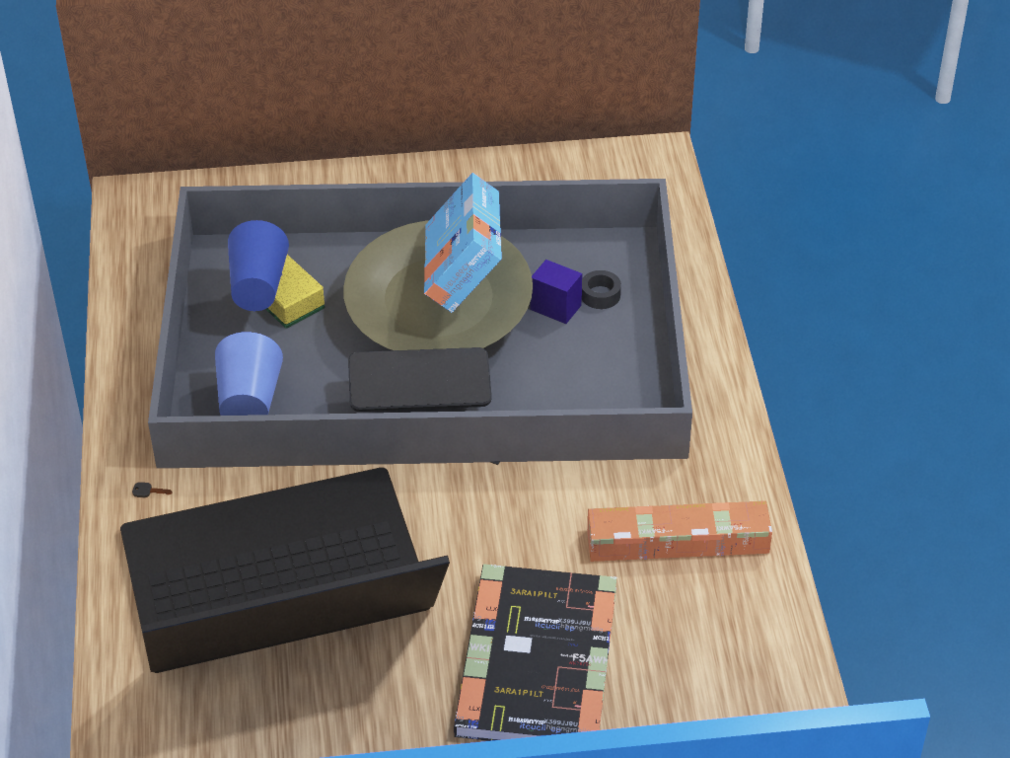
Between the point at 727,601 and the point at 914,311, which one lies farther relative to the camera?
the point at 914,311

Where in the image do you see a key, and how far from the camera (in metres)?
[147, 490], 2.315 metres

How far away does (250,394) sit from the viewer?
91.64 inches

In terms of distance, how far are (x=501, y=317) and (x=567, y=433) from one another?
0.201 metres

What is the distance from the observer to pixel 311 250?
2.593 metres

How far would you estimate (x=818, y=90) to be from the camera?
3.927 meters

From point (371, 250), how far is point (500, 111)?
342 millimetres

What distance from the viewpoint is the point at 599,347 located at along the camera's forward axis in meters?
2.469

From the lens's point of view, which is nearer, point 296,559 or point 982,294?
point 296,559

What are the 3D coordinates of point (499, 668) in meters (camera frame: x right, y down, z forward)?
(-0.006, 0.295, 2.122)

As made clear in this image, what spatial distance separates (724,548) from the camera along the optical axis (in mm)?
2239

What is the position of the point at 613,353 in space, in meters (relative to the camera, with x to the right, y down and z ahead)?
(0.129, -0.030, 2.462)

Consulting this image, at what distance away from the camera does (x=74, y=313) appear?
3.511 m

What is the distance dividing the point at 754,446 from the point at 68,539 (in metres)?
0.981

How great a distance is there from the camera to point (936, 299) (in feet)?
11.561

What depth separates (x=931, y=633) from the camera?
303.0 cm

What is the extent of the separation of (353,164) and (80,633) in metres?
0.803
